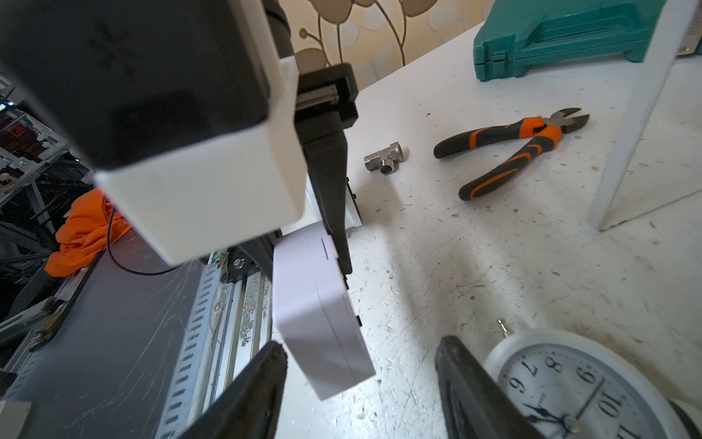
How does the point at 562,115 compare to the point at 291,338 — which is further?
the point at 562,115

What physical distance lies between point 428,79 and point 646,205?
347 mm

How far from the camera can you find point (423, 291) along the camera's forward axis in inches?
8.80

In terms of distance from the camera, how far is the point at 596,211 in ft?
0.628

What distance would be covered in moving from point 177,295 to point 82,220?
1.507 ft

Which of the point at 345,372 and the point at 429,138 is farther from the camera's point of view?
the point at 429,138

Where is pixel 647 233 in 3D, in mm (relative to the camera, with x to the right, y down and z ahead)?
(216, 13, 182)

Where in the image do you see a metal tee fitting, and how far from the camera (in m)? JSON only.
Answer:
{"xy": [386, 157], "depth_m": 0.326}

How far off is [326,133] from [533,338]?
153mm

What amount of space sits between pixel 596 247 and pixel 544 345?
0.347ft

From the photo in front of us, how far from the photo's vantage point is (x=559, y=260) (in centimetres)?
19.5

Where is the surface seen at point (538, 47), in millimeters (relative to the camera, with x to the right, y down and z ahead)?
(236, -204, 319)

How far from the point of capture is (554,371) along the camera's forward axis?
0.429 ft

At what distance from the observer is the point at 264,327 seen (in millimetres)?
269

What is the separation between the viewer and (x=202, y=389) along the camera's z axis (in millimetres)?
252

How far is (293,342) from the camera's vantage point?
8.9 centimetres

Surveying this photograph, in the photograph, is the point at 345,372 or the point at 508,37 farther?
the point at 508,37

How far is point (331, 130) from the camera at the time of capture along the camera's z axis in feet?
0.379
